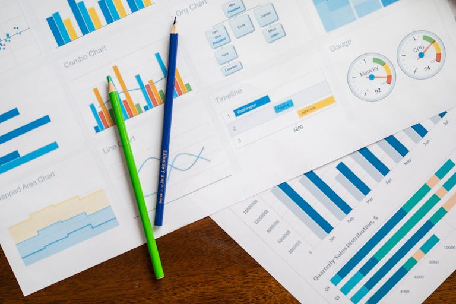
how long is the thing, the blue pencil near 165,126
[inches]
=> 6.8 in, roughly.
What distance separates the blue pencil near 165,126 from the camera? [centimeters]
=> It's about 51.6 cm away.
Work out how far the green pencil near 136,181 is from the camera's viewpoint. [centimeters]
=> I'd estimate 51.6 cm.
